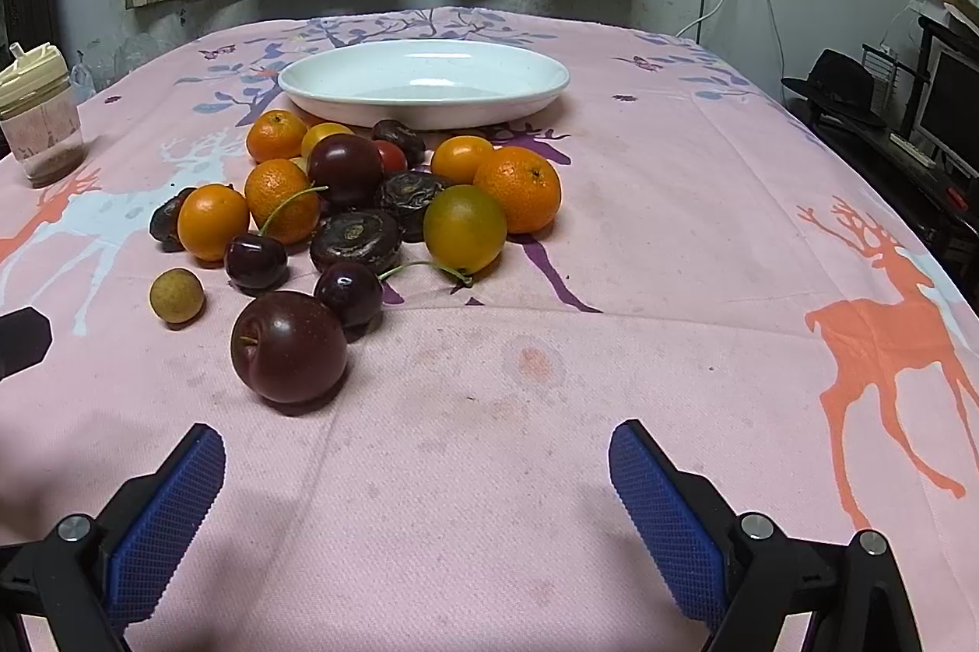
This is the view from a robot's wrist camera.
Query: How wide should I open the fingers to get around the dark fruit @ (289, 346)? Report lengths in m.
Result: 0.039m.
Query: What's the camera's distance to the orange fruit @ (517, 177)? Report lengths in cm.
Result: 22.1cm.
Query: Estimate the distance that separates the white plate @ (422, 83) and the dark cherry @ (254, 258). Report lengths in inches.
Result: 12.4in.
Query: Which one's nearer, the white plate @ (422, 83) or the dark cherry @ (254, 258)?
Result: The dark cherry.
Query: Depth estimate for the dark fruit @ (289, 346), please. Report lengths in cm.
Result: 14.4cm.
